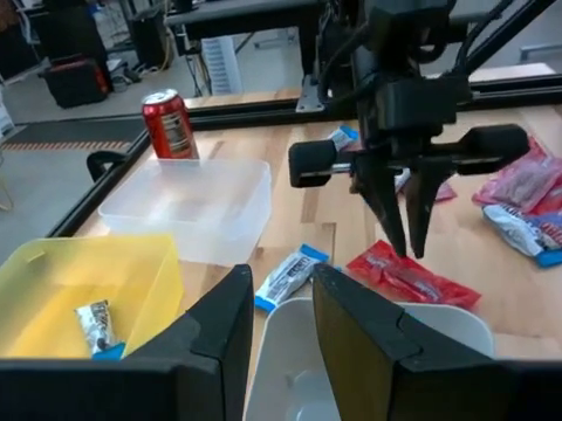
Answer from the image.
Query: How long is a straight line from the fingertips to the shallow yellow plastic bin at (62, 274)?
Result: 403 mm
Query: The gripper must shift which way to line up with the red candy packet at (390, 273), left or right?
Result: right
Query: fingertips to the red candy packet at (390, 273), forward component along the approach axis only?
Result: 232 mm
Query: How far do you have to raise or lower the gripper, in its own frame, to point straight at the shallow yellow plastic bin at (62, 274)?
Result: 160 mm down
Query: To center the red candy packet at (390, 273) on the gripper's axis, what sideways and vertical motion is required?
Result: 127 mm right, then 125 mm down
